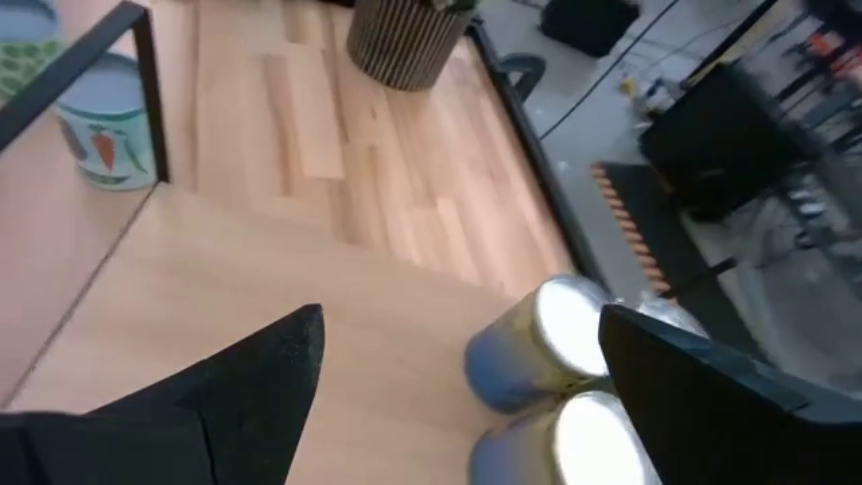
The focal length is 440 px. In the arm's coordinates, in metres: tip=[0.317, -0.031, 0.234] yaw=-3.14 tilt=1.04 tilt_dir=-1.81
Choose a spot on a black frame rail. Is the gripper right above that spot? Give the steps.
Black frame rail: at (61, 73)
Where the gripper would land: (318, 462)
Error right in the image ≈ -0.150 m
Error up in the image ≈ 0.112 m
Image right, in the arm's axes = (cos(yaw), sin(yaw)) = (cos(-3.14), sin(-3.14)) = (-1.000, -0.002)
Image up, in the arm's axes = (-sin(yaw), cos(yaw)) = (0.002, -1.000)
Move = error right × image right + error up × image up = -0.150 × (-1.000, -0.002) + 0.112 × (0.002, -1.000) = (0.150, -0.112) m
Target = tip + move = (0.317, -0.031) + (0.150, -0.112) = (0.467, -0.143) m
Distance to move = √(0.150² + (-0.112)²) = 0.187 m
Lined up (within 0.02 m)? 0.187 ≥ 0.02, so no
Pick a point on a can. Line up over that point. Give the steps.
Can: at (534, 357)
Where the gripper would land: (318, 462)
Error right in the image ≈ 0.107 m
Error up in the image ≈ 0.053 m
Image right, in the arm's axes = (cos(yaw), sin(yaw)) = (cos(-3.14), sin(-3.14)) = (-1.000, -0.002)
Image up, in the arm's axes = (-sin(yaw), cos(yaw)) = (0.002, -1.000)
Move = error right × image right + error up × image up = 0.107 × (-1.000, -0.002) + 0.053 × (0.002, -1.000) = (-0.107, -0.053) m
Target = tip + move = (0.317, -0.031) + (-0.107, -0.053) = (0.210, -0.084) m
Distance to move = √((-0.107)² + (-0.053)²) = 0.119 m
Already lined up (within 0.02 m)? 0.119 ≥ 0.02, so no
